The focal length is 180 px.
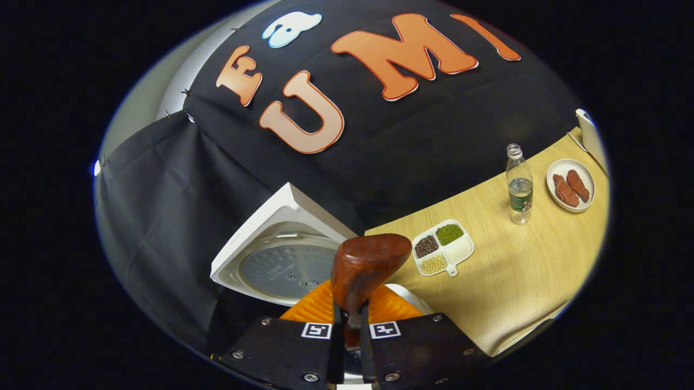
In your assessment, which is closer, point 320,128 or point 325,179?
point 320,128

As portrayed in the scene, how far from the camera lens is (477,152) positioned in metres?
0.32

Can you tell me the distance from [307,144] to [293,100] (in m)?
0.12

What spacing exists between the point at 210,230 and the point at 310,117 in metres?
0.40

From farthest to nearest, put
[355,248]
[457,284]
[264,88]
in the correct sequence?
[264,88]
[457,284]
[355,248]

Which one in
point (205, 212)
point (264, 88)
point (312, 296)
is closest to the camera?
point (312, 296)

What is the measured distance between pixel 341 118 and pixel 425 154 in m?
0.19

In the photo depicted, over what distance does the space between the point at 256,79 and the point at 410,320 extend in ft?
1.65

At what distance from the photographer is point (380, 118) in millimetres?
288

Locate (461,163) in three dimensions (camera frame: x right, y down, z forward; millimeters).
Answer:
(256, -90, 328)

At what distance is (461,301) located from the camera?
18.0 centimetres

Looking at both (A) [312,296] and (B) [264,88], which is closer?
(A) [312,296]

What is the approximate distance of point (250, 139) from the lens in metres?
0.40

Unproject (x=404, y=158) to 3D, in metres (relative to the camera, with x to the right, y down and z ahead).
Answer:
(0.116, -0.095, 0.339)

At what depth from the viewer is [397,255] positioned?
0.07 metres

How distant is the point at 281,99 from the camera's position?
301 millimetres

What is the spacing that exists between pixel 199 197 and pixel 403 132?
51.7cm

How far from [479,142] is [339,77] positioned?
343 millimetres

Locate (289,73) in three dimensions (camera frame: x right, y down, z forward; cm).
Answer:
(-11.9, -28.9, 24.9)

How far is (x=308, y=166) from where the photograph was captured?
1.377 ft

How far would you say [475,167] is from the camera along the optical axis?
13.19 inches

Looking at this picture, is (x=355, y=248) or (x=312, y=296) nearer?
(x=355, y=248)

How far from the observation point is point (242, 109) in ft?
1.10
